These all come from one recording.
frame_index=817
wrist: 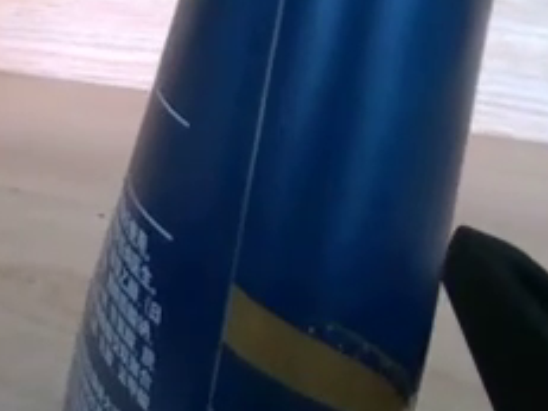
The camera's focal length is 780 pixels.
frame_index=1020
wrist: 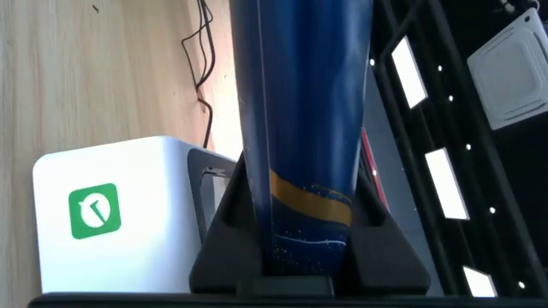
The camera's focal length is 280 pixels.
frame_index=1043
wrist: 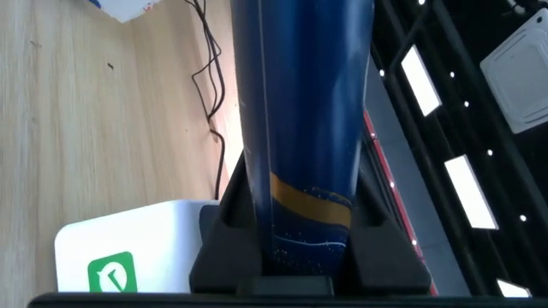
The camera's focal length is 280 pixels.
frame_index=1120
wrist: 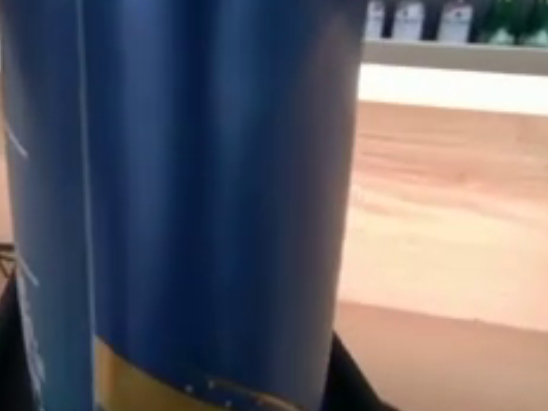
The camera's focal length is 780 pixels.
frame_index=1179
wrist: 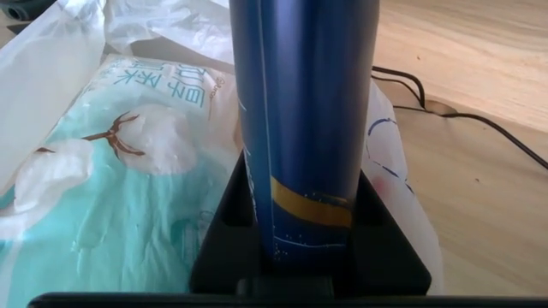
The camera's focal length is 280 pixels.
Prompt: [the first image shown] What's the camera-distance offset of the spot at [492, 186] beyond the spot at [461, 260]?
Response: Around 29.8 centimetres.

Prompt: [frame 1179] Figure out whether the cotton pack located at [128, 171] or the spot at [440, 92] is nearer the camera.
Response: The cotton pack located at [128, 171].

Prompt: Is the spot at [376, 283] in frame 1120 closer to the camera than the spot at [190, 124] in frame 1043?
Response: No.

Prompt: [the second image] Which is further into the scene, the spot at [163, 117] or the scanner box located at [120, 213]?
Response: The spot at [163, 117].

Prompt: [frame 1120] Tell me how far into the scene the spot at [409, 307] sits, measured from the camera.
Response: Around 56.7 centimetres.

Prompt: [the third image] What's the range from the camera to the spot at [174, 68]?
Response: Around 36.8 centimetres.

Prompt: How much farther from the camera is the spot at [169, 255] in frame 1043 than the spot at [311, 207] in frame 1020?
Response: 5.5 centimetres.

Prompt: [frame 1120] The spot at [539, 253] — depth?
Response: Around 54.5 centimetres.

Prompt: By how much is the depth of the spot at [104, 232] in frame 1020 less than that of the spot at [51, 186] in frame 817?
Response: 24.2 centimetres.

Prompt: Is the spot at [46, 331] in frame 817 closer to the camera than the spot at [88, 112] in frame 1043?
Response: No.

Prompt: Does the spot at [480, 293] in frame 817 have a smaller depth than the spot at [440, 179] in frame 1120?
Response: Yes.

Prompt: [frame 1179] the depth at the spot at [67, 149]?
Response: Around 11.6 centimetres.

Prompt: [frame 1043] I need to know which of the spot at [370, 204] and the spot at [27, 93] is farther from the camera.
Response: The spot at [27, 93].

